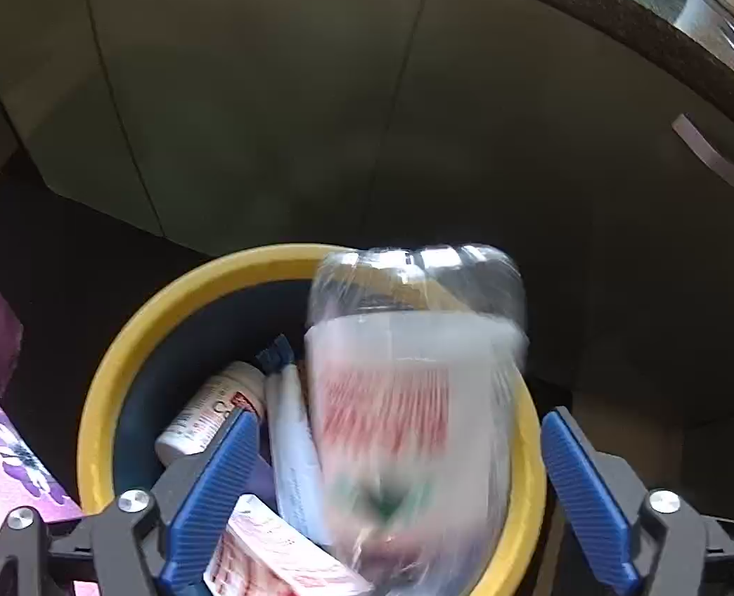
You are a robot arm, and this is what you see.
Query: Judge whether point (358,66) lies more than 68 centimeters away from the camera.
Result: No
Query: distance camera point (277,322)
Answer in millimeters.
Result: 251 millimeters
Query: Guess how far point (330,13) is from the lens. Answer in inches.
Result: 12.5 inches
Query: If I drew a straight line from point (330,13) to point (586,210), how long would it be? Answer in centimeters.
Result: 32.3 centimeters
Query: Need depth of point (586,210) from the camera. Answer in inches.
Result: 16.3 inches
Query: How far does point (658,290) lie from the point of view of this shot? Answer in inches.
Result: 18.5 inches
